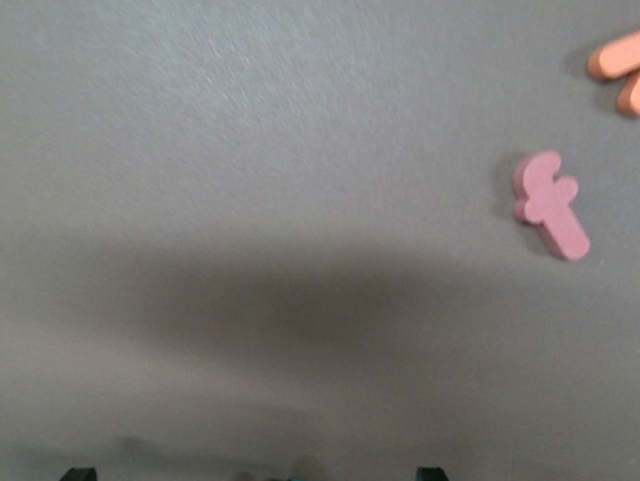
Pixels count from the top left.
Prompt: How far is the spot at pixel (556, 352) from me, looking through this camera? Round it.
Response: approx. 17 centimeters

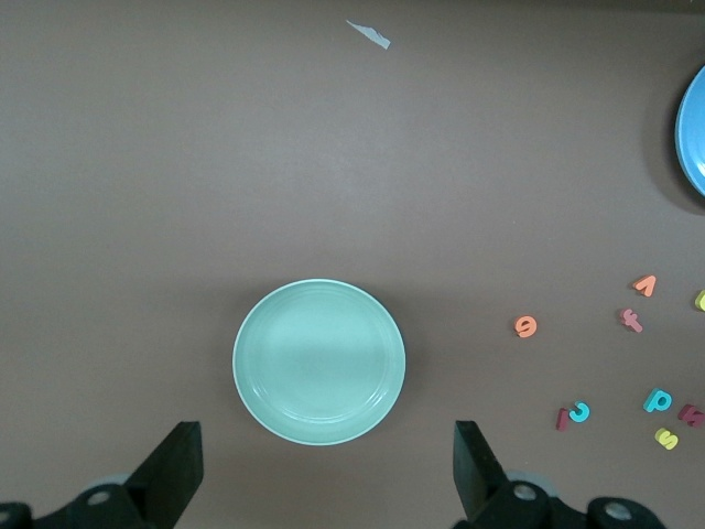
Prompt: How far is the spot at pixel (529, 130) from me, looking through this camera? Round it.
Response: approx. 49 centimeters

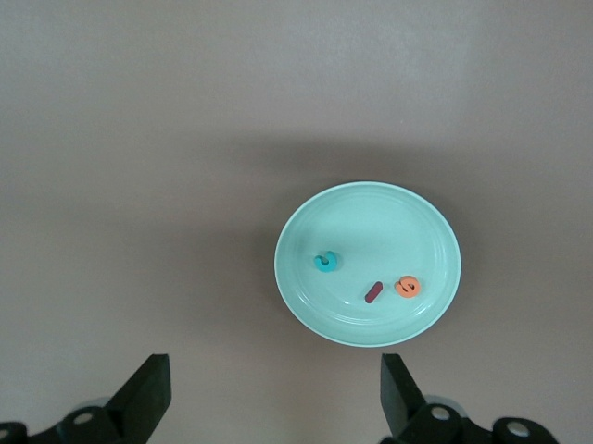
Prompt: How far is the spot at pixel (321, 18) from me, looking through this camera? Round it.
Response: approx. 33 centimeters

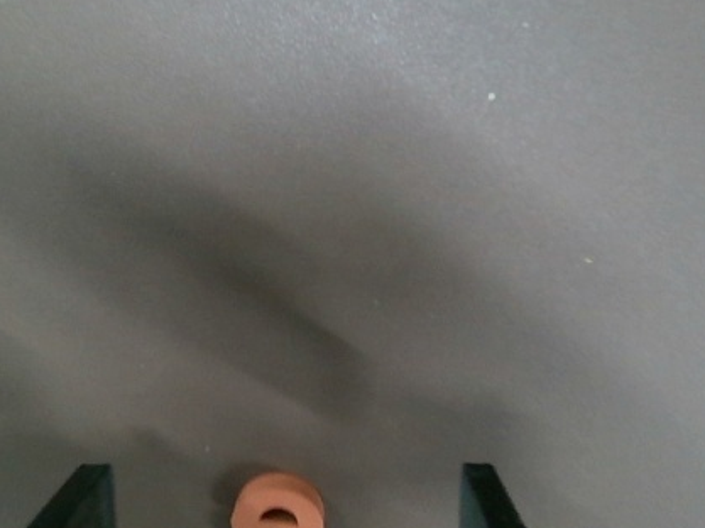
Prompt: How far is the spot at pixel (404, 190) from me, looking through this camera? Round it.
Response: approx. 16 centimeters

